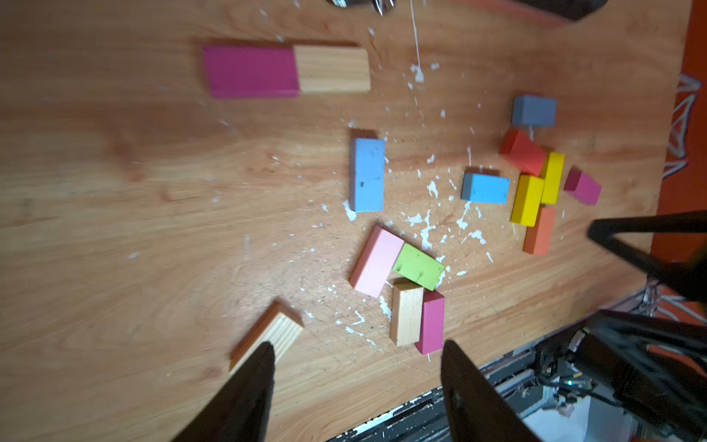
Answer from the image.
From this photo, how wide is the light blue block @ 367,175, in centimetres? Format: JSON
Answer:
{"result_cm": 3.1}
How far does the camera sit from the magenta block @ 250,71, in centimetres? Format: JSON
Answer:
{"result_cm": 17.3}
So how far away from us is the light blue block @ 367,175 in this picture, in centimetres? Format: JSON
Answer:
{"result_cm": 21.9}
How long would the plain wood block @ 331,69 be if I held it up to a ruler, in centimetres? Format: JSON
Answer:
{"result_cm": 5.9}
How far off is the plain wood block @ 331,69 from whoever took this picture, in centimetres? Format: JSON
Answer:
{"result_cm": 19.4}
